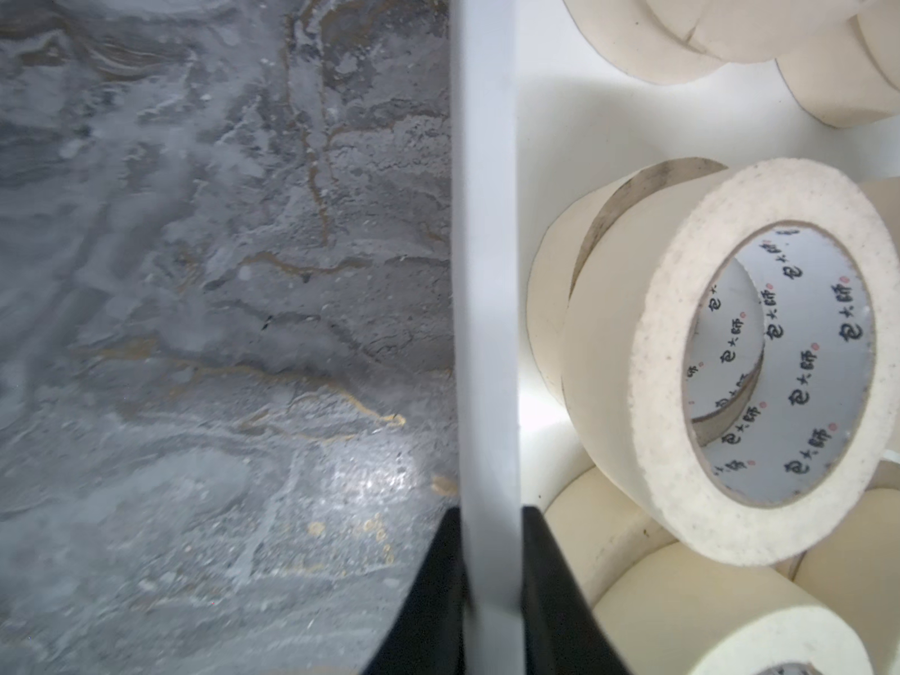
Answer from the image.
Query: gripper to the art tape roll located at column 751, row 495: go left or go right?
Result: Right.
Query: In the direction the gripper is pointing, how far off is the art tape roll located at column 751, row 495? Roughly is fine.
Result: 13 millimeters.
